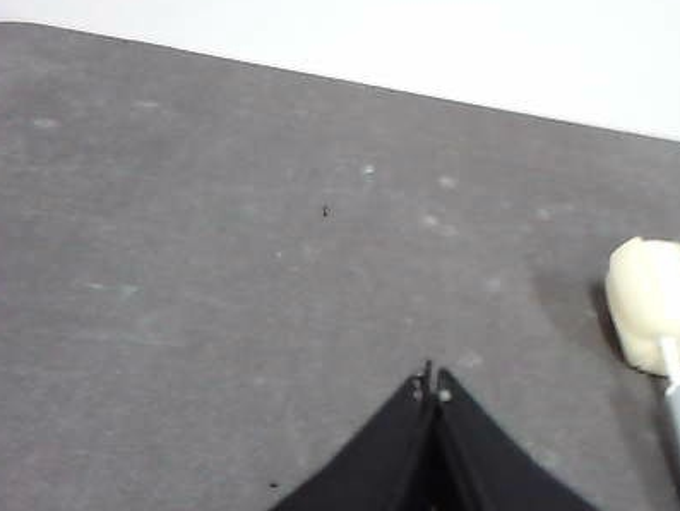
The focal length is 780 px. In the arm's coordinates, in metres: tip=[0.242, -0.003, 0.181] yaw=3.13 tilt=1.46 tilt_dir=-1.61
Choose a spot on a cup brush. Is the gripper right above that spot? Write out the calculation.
Cup brush: pixel (662, 342)
Going straight down, the gripper lands: below the image
Error right in the image: about 0.167 m
Error up in the image: about 0.265 m
Image right, in the arm's axes = (cos(yaw), sin(yaw)) = (cos(3.13), sin(3.13)) = (-1.000, 0.012)
Image up, in the arm's axes = (-sin(yaw), cos(yaw)) = (-0.012, -1.000)
Move = error right * image right + error up * image up = 0.167 * (-1.000, 0.012) + 0.265 * (-0.012, -1.000) = (-0.170, -0.263) m
Target = tip + move = (0.242, -0.003) + (-0.170, -0.263) = (0.072, -0.266) m
Length of the move = sqrt((-0.170)^2 + (-0.263)^2) = 0.313 m
Lined up (within 0.02 m)? 0.313 >= 0.02, so no
